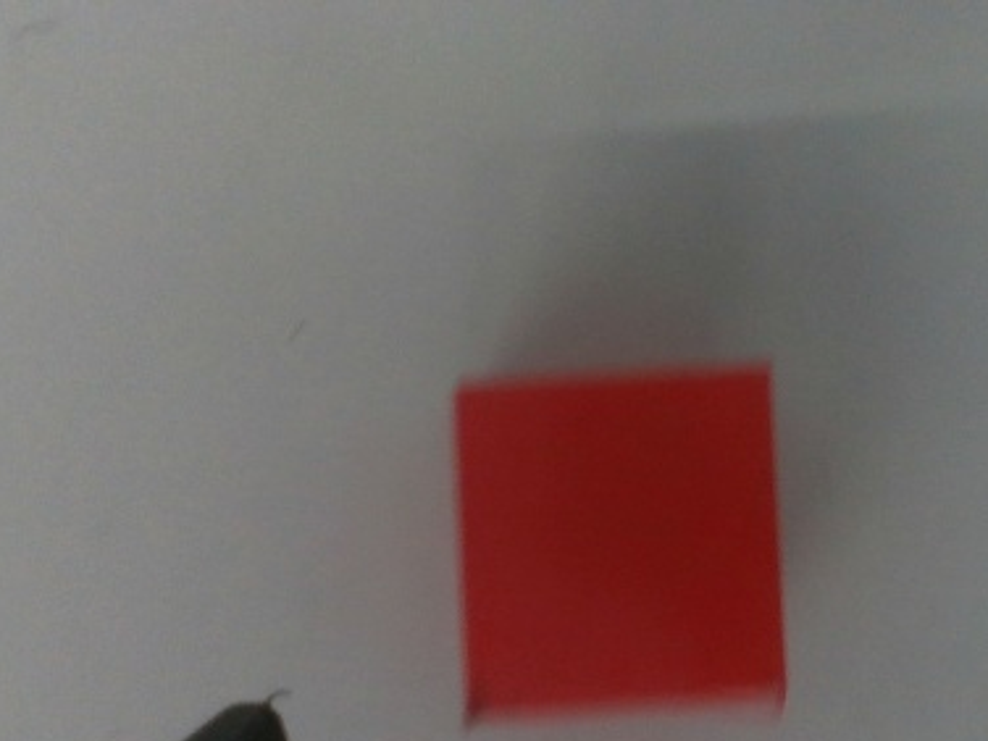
The width of the red cube is 47mm.
Along the camera's viewing axis, the red cube is 176mm out.
